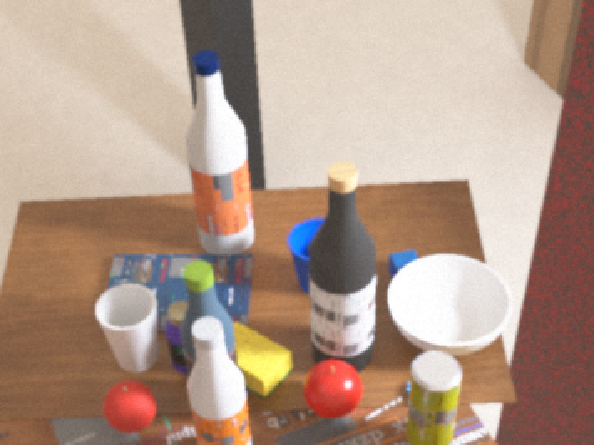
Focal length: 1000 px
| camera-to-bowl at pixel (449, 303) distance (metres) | 1.3 |
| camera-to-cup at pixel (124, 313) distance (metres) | 1.2 |
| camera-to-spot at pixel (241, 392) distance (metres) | 1.1 |
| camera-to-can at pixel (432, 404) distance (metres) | 1.1 |
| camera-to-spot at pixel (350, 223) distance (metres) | 1.1 |
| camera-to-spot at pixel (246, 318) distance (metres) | 1.3 |
